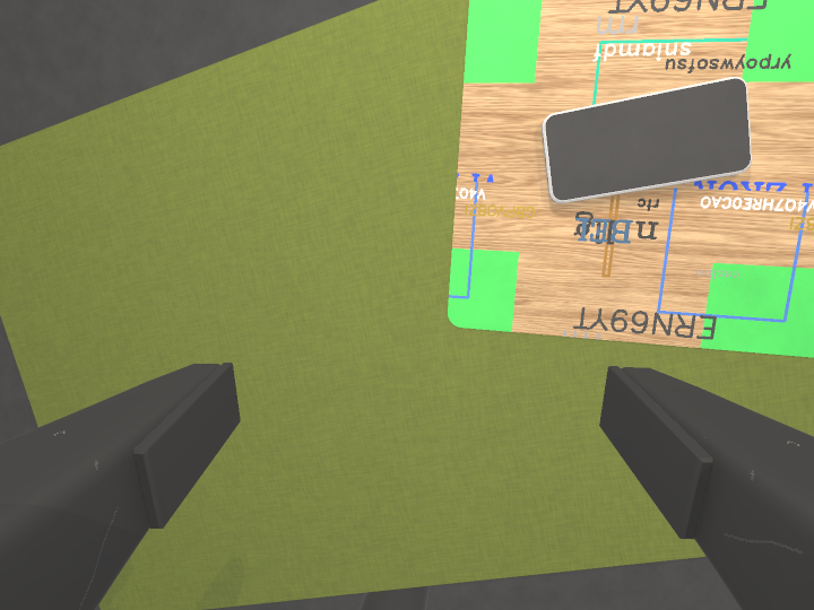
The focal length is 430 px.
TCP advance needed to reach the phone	26.3 cm
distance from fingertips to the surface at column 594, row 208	30.3 cm
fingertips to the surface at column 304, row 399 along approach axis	27.2 cm
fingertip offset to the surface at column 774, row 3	right by 25.6 cm, up by 16.7 cm and forward by 27.6 cm
